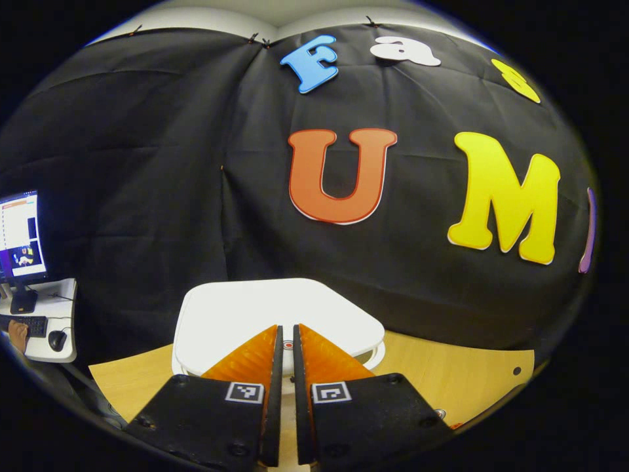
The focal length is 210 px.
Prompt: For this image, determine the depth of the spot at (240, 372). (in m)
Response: Estimated at 0.075 m.

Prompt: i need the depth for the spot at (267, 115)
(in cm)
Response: That's 59.0 cm.

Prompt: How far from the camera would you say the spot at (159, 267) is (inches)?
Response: I'd say 24.1 in.

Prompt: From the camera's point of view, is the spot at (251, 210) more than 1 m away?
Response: No.

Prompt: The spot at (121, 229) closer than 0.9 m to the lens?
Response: Yes.

